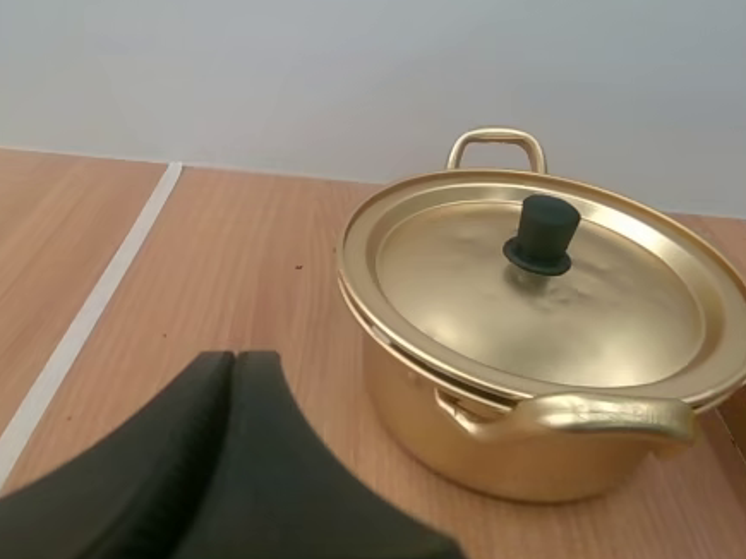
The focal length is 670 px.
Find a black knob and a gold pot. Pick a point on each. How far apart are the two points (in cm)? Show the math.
Black knob: at (544, 232), depth: about 26.8 cm
Gold pot: at (546, 366), depth: about 23.3 cm
Offset in the image plane: about 4.8 cm
Depth offset = 26.8 - 23.3 = 3.5 cm
Distance = sqrt(offset in the image plane^2 + depth offset^2) = sqrt(4.8^2 + 3.5^2) = 5.9 cm
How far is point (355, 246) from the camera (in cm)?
29.0
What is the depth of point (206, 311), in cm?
36.1
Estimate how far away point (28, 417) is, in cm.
28.8
